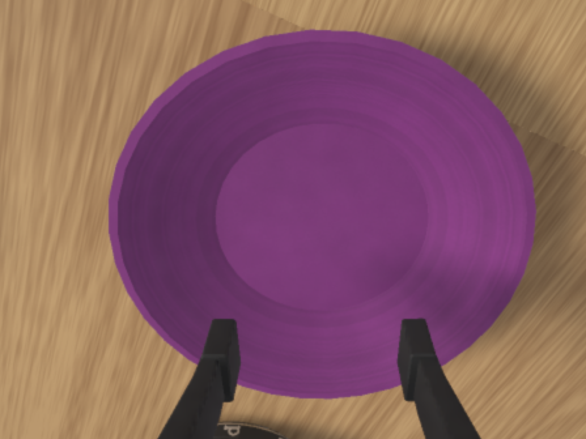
1. Report the depth difference of the spot at [46, 316] with respect to the plate at [322, 209].
3.6 cm
2. closer to camera: the spot at [379, 400] or the spot at [136, 51]?
the spot at [136, 51]
3. Measure how much further back the spot at [484, 322] is relative to the spot at [289, 92].
2.7 cm
4. Taking depth into account, what's the distance between the spot at [38, 50] and the plate at [322, 209]?
10.9 cm
5. What distance separates the spot at [509, 225] from the camera?
15.5 cm
